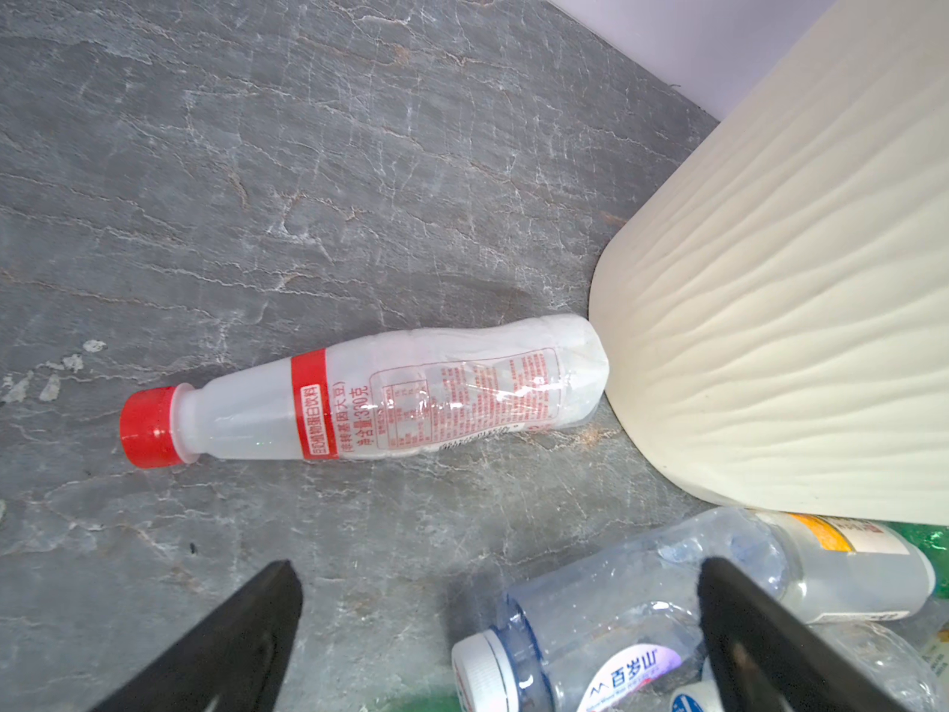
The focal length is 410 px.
gripper approach distance the bin located at x=842, y=313 - 6.9 cm
gripper approach distance the red cap located at x=151, y=428 - 6.6 cm
vertical gripper jog to the bin located at x=842, y=313 in wrist frame - 3.7 cm up
the bin located at x=842, y=313 horizontal side vs hand - right
